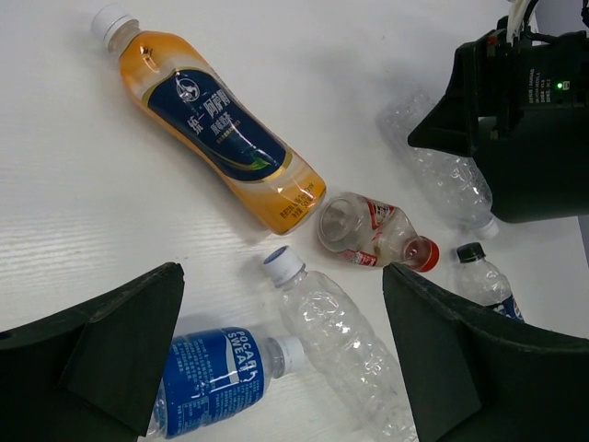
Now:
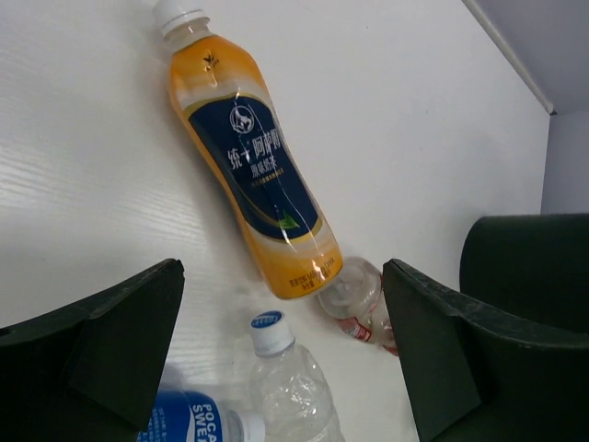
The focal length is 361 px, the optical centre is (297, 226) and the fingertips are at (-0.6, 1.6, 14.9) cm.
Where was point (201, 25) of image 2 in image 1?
[130, 27]
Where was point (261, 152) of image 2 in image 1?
[215, 111]
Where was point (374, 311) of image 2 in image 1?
[379, 238]
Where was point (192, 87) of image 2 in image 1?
[141, 79]
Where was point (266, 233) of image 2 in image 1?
[244, 179]
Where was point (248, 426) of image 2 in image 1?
[285, 346]
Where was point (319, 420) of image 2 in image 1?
[351, 328]
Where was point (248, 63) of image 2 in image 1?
[179, 42]
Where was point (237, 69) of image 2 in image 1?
[170, 51]
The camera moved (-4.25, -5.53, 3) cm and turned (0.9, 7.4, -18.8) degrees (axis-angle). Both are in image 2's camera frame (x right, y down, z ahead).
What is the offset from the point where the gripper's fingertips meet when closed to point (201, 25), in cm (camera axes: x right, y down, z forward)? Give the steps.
Match in image 1: (130, 27)
Lens distortion: small
Without the rotation = (130, 27) rotated by (-0.9, -7.4, 18.8) degrees = (151, -30)
Shift in y = -30 − 25 = -55 px
Pixels from centre = -30 − 226 = -256 px
Depth = (focal length × move down − pixels from centre × move ahead) / shift = (361 × (-5.53) − (-256) × 3) / (-55) = (-1996.33 − (-768)) / (-55) = -1228.33 / (-55) = 22.3 cm
Right of the camera = (x − centre x) × depth / focal length = (201 − 297) × 22.3 / 361 = -5.9 cm
Down from the camera = (y − centre y) × depth / focal length = (25 − 226) × 22.3 / 361 = -12.4 cm
From the fingertips = (right, down, depth) − fingertips = (-5.9, -12.4, 22.3) − (-0.6, 1.6, 14.9) = (-5.3, -14.0, 7.4) cm
Between the fingers? no
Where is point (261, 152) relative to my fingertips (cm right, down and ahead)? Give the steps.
Match in image 1: (215, 111)
Lens distortion: small
Without the rotation = (215, 111) rotated by (-0.9, -7.4, 18.8) degrees = (208, 85)
Shift in y = 85 − 152 = -67 px
Pixels from centre = 85 − 226 = -141 px
Depth = (focal length × move down − pixels from centre × move ahead) / shift = (361 × (-5.53) − (-141) × 3) / (-67) = (-1996.33 − (-423)) / (-67) = -1573.33 / (-67) = 23.5 cm
Right of the camera = (x − centre x) × depth / focal length = (261 − 297) × 23.5 / 361 = -2.3 cm
Down from the camera = (y − centre y) × depth / focal length = (152 − 226) × 23.5 / 361 = -4.8 cm
From the fingertips = (right, down, depth) − fingertips = (-2.3, -4.8, 23.5) − (-0.6, 1.6, 14.9) = (-1.7, -6.4, 8.6) cm
Between the fingers? no
